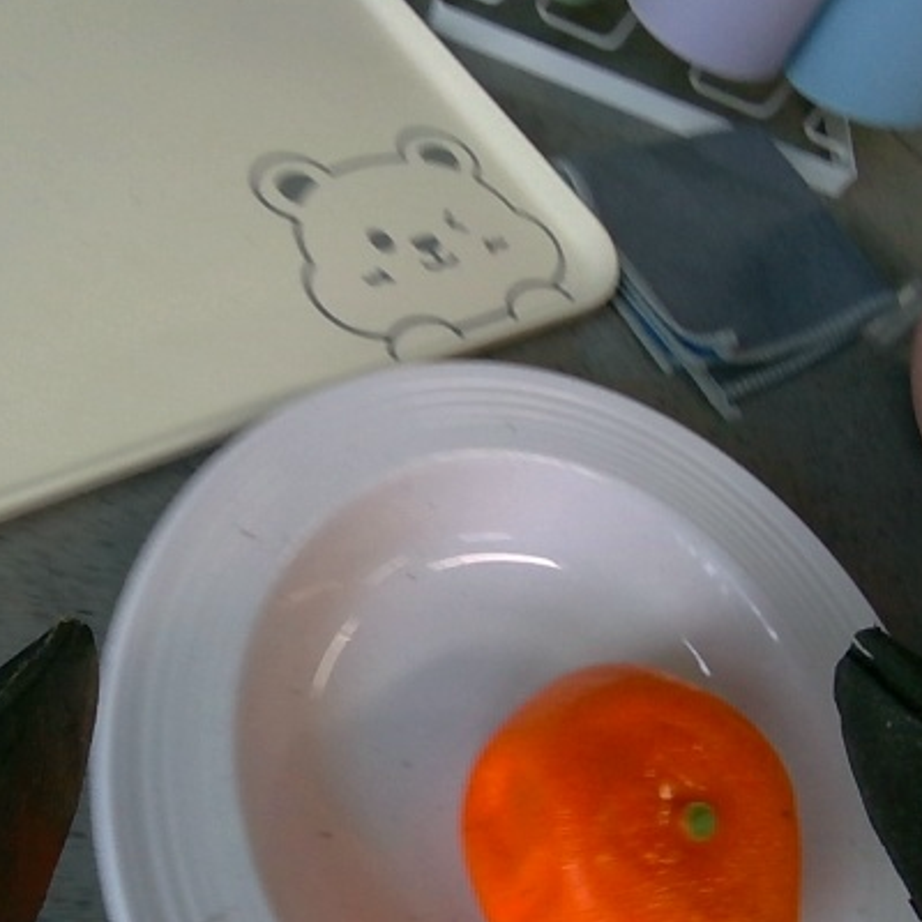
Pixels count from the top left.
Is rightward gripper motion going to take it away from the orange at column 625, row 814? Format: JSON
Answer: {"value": false}
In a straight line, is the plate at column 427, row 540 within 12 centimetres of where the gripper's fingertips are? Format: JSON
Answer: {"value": false}
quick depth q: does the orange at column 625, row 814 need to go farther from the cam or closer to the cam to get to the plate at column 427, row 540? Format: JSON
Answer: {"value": "farther"}
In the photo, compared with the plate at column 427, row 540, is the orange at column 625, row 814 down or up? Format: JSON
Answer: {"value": "down"}
